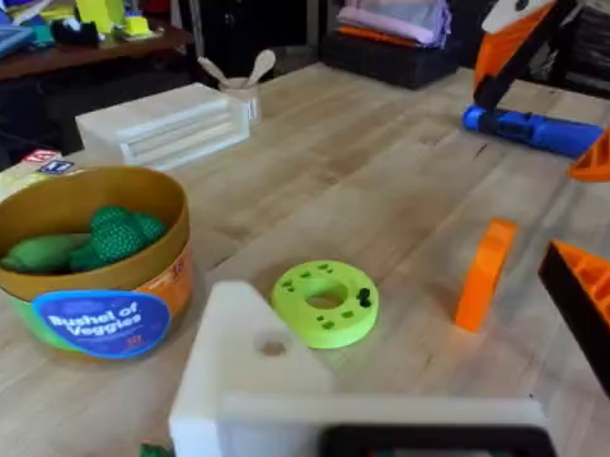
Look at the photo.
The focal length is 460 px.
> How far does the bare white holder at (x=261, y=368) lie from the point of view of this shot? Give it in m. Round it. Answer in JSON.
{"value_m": 0.10}
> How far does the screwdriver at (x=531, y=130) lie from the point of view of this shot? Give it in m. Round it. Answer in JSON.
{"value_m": 0.63}
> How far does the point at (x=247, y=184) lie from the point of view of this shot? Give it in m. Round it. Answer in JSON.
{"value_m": 0.56}
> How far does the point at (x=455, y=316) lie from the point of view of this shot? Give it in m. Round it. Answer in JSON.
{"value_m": 0.39}
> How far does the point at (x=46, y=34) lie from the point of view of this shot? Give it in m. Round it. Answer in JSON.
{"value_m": 1.48}
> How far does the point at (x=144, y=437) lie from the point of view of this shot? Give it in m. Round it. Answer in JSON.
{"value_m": 0.30}
